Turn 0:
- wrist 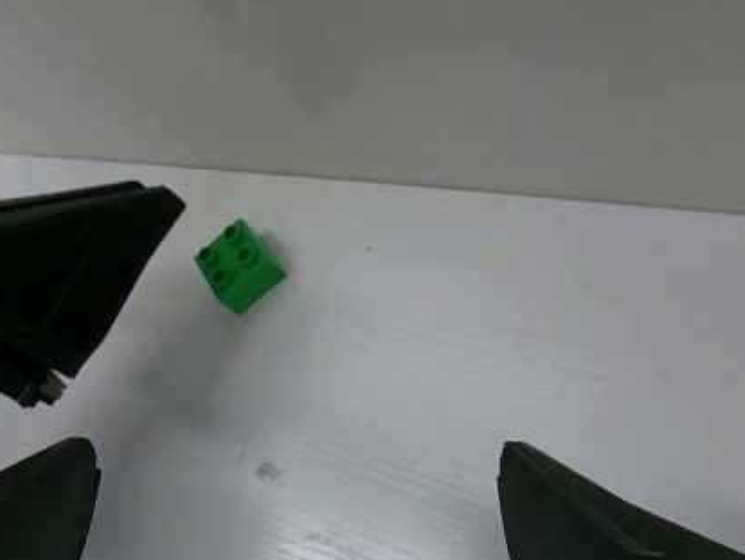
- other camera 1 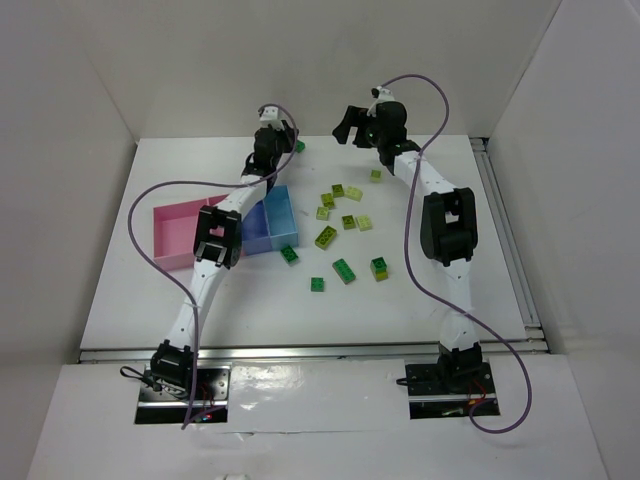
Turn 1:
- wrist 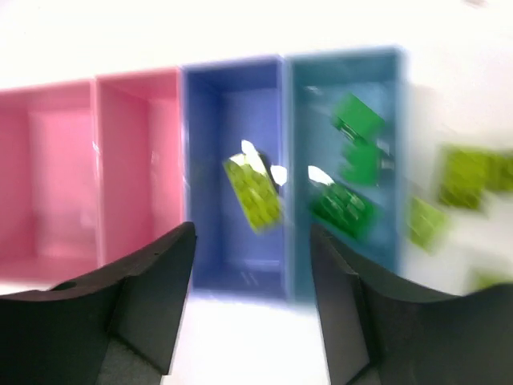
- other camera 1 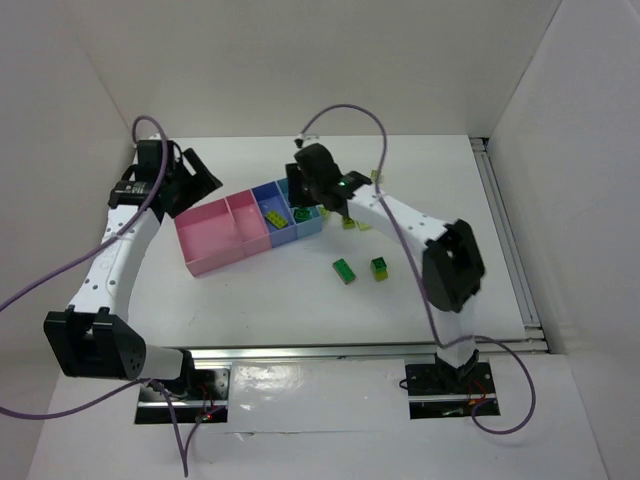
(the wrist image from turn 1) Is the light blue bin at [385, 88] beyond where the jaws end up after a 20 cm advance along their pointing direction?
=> No.
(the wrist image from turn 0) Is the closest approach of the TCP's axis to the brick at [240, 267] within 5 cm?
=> No.
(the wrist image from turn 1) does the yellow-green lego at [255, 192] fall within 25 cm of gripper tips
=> Yes.
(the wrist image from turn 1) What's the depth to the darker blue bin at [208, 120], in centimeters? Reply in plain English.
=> The darker blue bin at [208, 120] lies at roughly 27 cm from the camera.
